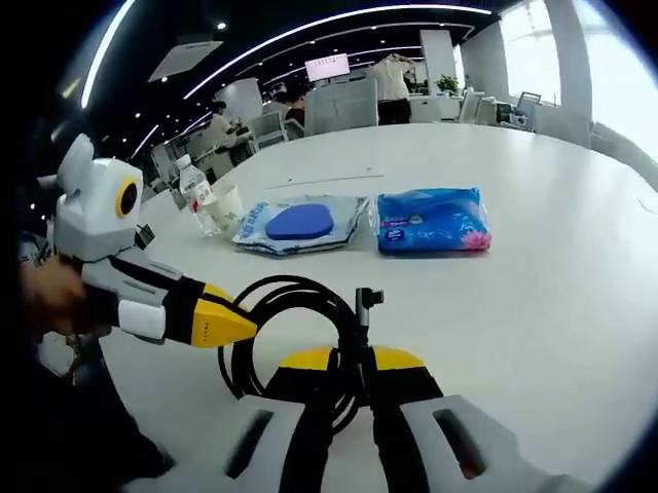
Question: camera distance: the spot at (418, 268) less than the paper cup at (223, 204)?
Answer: yes

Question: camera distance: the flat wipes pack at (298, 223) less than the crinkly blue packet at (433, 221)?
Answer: no

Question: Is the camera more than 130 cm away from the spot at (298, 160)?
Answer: no

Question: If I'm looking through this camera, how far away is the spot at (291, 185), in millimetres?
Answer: 492 mm

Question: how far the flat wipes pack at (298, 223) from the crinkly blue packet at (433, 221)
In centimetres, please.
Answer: 19.2 cm

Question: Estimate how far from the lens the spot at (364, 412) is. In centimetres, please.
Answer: 13.2 cm

